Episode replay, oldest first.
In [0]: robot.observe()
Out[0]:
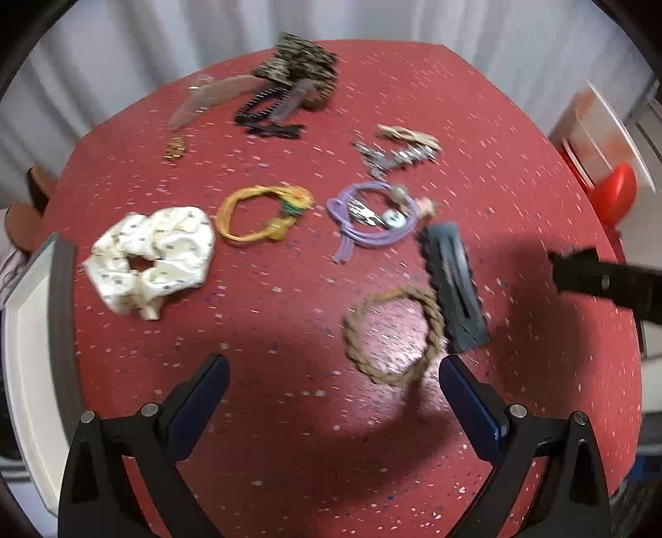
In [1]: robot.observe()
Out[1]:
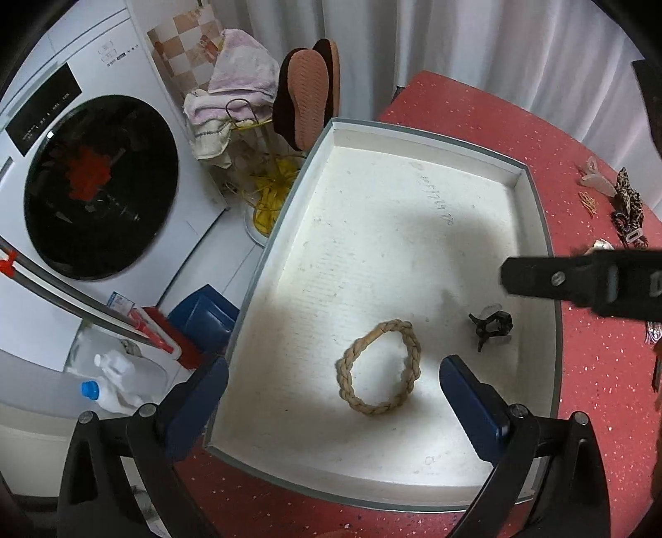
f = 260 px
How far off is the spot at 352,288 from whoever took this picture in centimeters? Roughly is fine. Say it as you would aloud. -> eighteen centimetres
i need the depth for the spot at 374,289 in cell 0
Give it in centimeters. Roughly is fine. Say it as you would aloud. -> fifteen centimetres
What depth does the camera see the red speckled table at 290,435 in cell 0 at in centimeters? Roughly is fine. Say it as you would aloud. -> twelve centimetres
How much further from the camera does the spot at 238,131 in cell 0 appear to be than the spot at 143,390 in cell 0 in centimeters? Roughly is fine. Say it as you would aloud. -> seven centimetres
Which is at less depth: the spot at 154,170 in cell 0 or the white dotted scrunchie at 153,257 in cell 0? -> the white dotted scrunchie at 153,257 in cell 0
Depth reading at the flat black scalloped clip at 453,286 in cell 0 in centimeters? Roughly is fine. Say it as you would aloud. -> fourteen centimetres
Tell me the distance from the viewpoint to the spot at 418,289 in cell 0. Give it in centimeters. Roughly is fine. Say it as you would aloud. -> fifteen centimetres
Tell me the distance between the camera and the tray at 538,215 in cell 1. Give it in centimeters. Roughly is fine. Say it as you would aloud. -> seventeen centimetres
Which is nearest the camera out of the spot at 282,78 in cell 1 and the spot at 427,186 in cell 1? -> the spot at 427,186 in cell 1
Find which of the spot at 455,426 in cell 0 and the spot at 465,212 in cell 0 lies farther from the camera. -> the spot at 465,212 in cell 0
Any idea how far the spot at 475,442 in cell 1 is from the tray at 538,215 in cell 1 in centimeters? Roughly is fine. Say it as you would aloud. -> twenty centimetres
